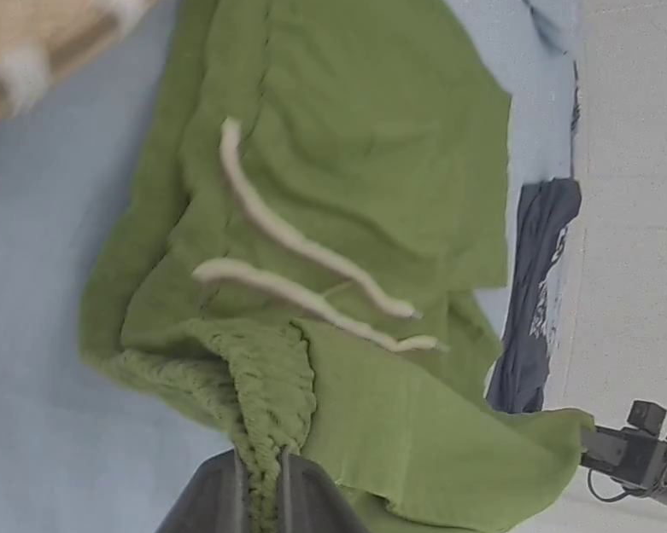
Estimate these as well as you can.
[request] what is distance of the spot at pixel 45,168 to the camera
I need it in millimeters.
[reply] 136 millimeters, roughly.
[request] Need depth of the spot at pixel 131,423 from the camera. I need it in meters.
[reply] I'd estimate 0.175 meters.
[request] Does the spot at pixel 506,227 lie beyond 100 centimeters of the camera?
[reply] No
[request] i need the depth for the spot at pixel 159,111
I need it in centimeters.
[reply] About 16.4 centimeters from the camera.
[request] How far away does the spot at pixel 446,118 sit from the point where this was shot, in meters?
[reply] 0.367 meters.
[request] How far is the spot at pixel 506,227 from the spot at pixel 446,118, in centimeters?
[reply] It comes to 23.8 centimeters.
